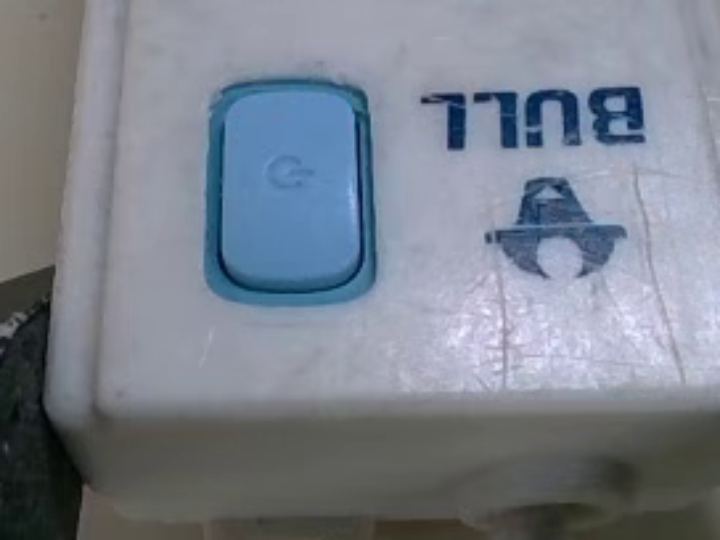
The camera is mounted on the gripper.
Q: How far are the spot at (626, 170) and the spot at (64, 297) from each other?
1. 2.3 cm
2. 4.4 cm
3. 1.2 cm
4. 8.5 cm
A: 2
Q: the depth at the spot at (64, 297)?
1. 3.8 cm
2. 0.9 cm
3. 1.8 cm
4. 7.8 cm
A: 4
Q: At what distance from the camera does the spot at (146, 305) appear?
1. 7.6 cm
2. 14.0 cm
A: 1
